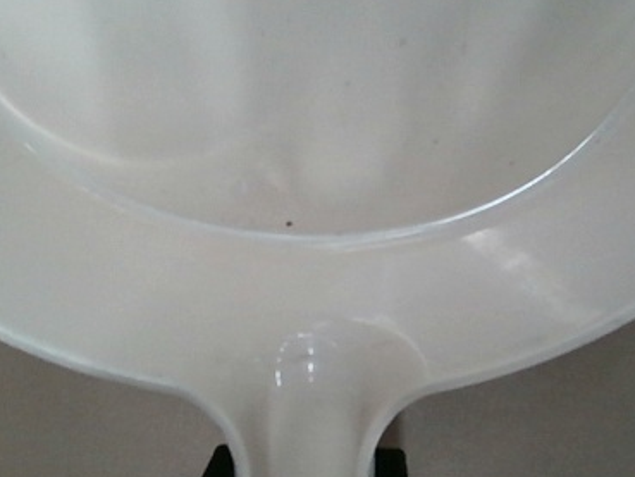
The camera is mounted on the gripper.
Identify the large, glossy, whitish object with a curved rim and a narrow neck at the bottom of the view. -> It is a shallow, rounded piece that looks like plastic, with a handle-like neck.
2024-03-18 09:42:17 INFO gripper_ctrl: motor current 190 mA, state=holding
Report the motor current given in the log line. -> 190 mA
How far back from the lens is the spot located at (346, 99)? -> 17.7 cm
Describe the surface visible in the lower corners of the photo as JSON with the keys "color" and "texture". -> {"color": "grayish brown", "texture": "plain and smooth-looking"}
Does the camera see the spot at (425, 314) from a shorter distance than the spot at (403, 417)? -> Yes
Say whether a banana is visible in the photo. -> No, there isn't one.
